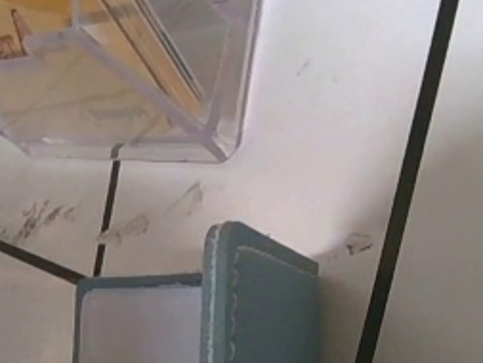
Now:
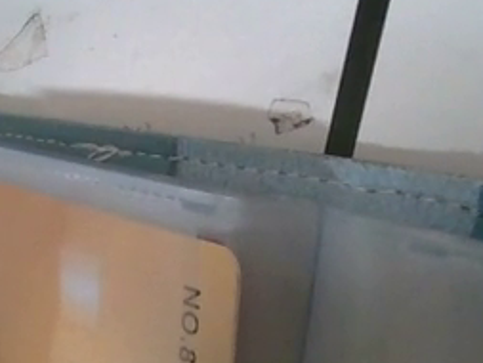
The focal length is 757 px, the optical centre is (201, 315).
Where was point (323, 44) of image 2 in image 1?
[378, 203]
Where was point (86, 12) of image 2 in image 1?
[231, 183]
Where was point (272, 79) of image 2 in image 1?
[348, 222]
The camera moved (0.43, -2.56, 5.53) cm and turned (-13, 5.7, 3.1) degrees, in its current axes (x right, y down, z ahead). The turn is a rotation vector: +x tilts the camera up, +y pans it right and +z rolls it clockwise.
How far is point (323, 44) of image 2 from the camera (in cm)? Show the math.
Match in image 1: (378, 203)
Lens distortion: small
Corrected for the turn = (378, 203) rotated by (13, -5.7, -3.1) degrees = (297, 14)
Shift in y = 14 - 44 = -30 px
Pixels from centre = 14 - 315 = -301 px
Depth = (focal length · move down - pixels from centre · move ahead) / shift = (757 · (-2.56) - (-301) · 5.53) / (-30) = (-1937.92 - (-1664.53)) / (-30) = -273.39 / (-30) = 9.1 cm
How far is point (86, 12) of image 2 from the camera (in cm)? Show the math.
Match in image 1: (231, 183)
Lens distortion: small
Corrected for the turn = (231, 183) rotated by (13, -5.7, -3.1) degrees = (142, -5)
Shift in x = 142 - 86 = 56 px
Pixels from centre = 142 - 201 = -59 px
Depth = (focal length · move right - pixels from centre · move ahead) / shift = (757 · 0.43 - (-59) · 5.53) / 56 = (325.51 - (-326.27)) / 56 = 651.78 / 56 = 11.6 cm
